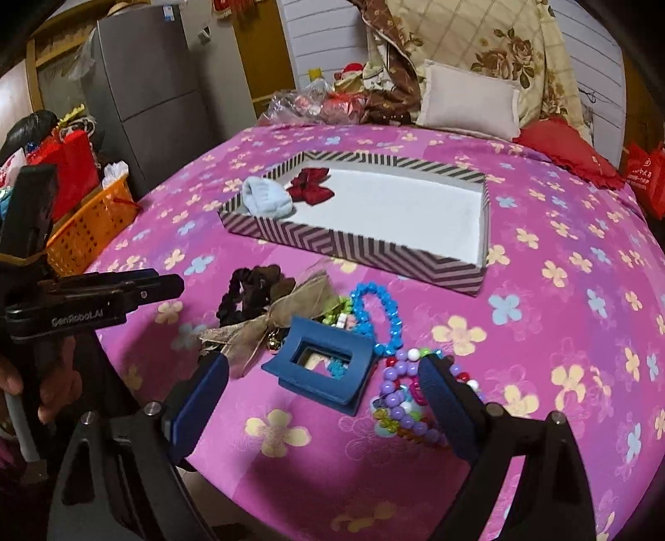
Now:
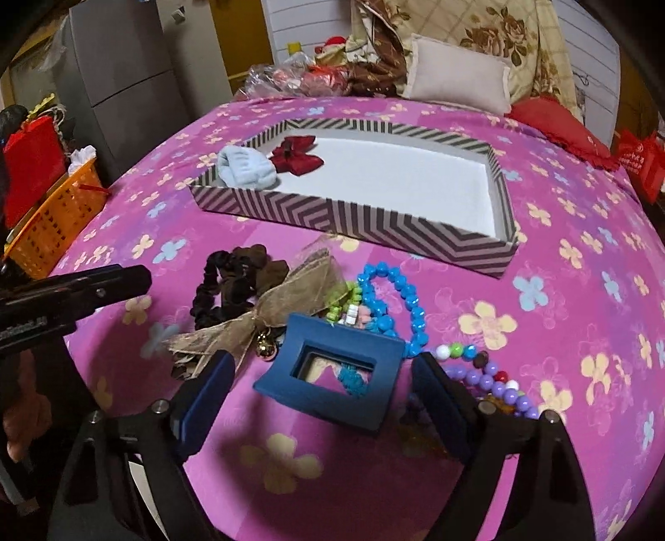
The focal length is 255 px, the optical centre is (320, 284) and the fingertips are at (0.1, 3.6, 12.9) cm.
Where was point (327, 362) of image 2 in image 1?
[321, 357]
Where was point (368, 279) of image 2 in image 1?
[359, 294]
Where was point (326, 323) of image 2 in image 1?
[319, 324]
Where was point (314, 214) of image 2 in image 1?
[320, 242]
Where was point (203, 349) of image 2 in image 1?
[226, 340]
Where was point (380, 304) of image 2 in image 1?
[364, 314]
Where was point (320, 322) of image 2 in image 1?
[315, 323]
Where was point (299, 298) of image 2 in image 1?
[301, 306]
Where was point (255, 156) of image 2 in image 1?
[275, 187]
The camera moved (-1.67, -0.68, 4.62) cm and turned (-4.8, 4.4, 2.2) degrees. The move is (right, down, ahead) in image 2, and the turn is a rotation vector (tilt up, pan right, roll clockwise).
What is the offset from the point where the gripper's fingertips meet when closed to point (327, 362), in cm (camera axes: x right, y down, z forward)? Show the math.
Same point in image 1: (321, 357)
Lens distortion: small
Corrected for the turn = (321, 357) rotated by (4.8, -4.4, -2.2) degrees = (304, 335)
Parallax in y = 335 - 362 = -27 px
Pixels from centre = 335 - 284 = 51 px
Depth = (focal length · move down - pixels from centre · move ahead) / parallax = (255 · (-0.68) - 51 · 4.62) / (-27) = (-173.4 - 235.62) / (-27) = -409.02 / (-27) = 15.1 cm
Right of the camera ≈ 0.4 cm
Down from the camera ≈ 4.8 cm
Offset = (right, down, depth) - fingertips = (0.4, 4.8, 15.1) - (0.1, 3.6, 12.9) = (0.3, 1.2, 2.2) cm
Would closing now pinch that exact spot? no
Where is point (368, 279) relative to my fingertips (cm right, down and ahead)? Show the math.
Same point in image 1: (359, 294)
Lens distortion: small
Corrected for the turn = (359, 294) rotated by (4.8, -4.4, -2.2) degrees = (339, 272)
Parallax in x = 339 - 368 = -29 px
Pixels from centre = 339 - 320 = 19 px
Depth = (focal length · move right - pixels from centre · move ahead) / parallax = (255 · (-1.67) - 19 · 4.62) / (-29) = (-425.85 - 87.78) / (-29) = -513.63 / (-29) = 17.7 cm
Right of the camera = (x - centre x) · depth / focal length = (368 - 320) · 17.7 / 255 = 3.3 cm
Down from the camera = (y - centre y) · depth / focal length = (279 - 284) · 17.7 / 255 = -0.3 cm
Offset = (right, down, depth) - fingertips = (3.3, -0.3, 17.7) - (0.1, 3.6, 12.9) = (3.2, -3.9, 4.8) cm
Would closing now pinch that exact spot? no
